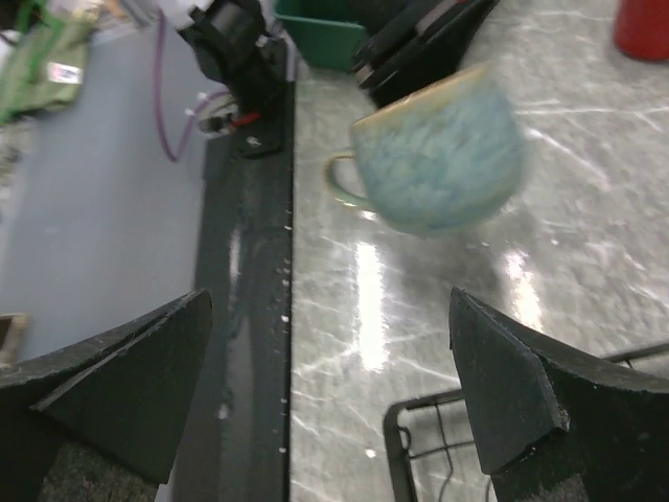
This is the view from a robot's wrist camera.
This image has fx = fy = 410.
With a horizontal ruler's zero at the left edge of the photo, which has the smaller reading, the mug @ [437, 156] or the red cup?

The mug.

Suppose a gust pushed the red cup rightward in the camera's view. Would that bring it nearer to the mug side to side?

No.

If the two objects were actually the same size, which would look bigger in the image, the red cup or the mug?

The mug.

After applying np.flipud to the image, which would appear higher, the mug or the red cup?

The mug.

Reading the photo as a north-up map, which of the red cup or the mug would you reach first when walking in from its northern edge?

The red cup.

